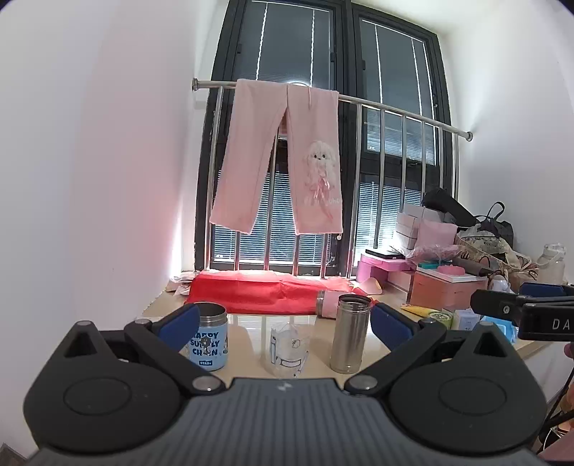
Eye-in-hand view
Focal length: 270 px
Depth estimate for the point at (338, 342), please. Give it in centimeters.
Somewhere near 46.4 centimeters.
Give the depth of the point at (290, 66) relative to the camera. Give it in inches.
It's about 47.5 inches away.
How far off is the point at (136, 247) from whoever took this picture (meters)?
Depth: 0.623 meters.
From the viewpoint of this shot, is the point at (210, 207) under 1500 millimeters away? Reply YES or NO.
YES
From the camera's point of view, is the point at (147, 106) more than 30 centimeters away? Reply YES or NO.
YES
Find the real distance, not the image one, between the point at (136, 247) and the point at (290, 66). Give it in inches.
Close to 46.2 inches.
